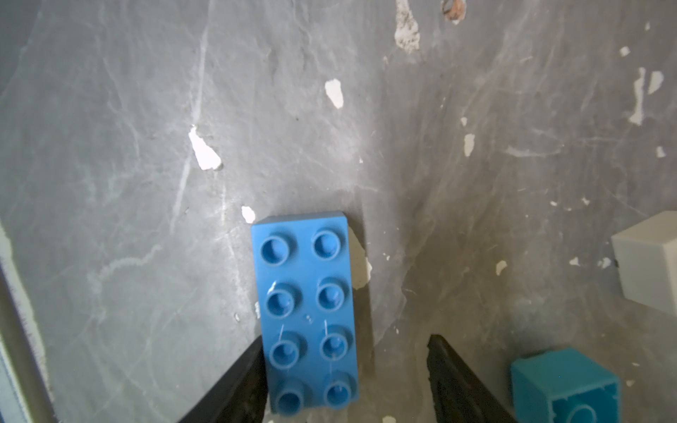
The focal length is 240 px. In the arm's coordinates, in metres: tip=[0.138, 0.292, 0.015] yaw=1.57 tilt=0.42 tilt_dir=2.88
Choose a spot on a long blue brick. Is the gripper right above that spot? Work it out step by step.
Long blue brick: pixel (305, 311)
Spot straight below the gripper: (347, 348)
Gap right in the picture ≈ -0.015 m
Gap up in the picture ≈ 0.019 m
Picture right, in the arm's axes = (cos(yaw), sin(yaw)) = (cos(1.57), sin(1.57)) = (0.001, 1.000)
Picture up, in the arm's axes = (-sin(yaw), cos(yaw)) = (-1.000, 0.001)
Move = gap right * picture right + gap up * picture up = -0.015 * (0.001, 1.000) + 0.019 * (-1.000, 0.001) = (-0.019, -0.015) m
New position = tip + move = (0.138, 0.292) + (-0.019, -0.015) = (0.119, 0.277) m
Length of the move = sqrt((-0.019)^2 + (-0.015)^2) = 0.024 m
Lined up (within 0.02 m)? 0.024 >= 0.02, so no
